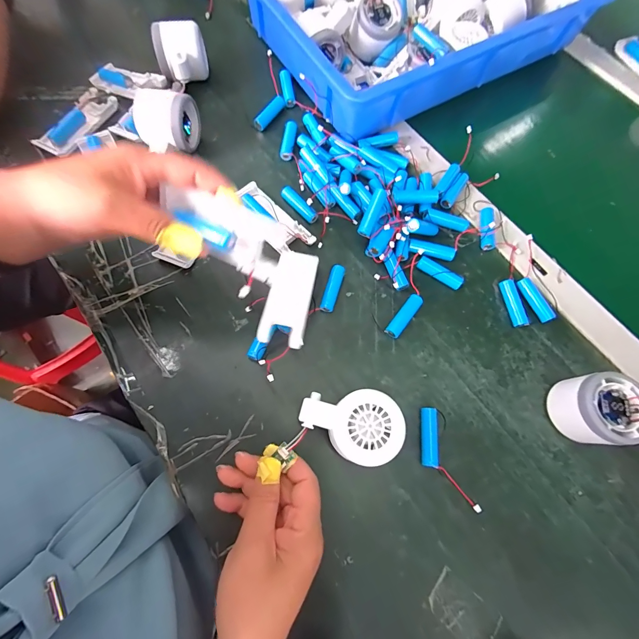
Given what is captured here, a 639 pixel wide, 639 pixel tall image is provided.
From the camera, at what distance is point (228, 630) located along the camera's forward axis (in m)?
0.20

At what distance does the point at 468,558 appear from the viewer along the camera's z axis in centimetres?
27.6

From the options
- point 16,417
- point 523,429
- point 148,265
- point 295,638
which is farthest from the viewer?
point 148,265

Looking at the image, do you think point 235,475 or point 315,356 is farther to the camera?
point 315,356

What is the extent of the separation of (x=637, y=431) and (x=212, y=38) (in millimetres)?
672

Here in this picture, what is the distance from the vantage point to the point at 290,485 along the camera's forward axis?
0.26 meters

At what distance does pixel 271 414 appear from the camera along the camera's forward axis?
310mm

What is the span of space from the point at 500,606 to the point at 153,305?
0.41 metres

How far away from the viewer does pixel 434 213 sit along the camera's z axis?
1.211ft

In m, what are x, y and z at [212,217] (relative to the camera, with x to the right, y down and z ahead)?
(-0.079, -0.075, 0.240)

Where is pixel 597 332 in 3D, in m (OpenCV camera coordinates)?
(0.295, 0.014, 0.349)

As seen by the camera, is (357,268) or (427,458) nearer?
(427,458)

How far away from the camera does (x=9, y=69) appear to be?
0.40 meters

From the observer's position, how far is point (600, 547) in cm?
28.4

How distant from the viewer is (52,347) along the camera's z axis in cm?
102.6

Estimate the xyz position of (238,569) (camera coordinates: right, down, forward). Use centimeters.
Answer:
(-5.2, 16.1, 21.2)

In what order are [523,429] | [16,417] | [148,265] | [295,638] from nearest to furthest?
[16,417], [295,638], [523,429], [148,265]

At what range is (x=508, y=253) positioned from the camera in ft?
1.22

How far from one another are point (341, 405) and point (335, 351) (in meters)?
0.07

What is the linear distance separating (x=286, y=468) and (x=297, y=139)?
367mm

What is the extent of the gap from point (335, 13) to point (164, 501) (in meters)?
0.56

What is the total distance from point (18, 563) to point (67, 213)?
20.5 centimetres
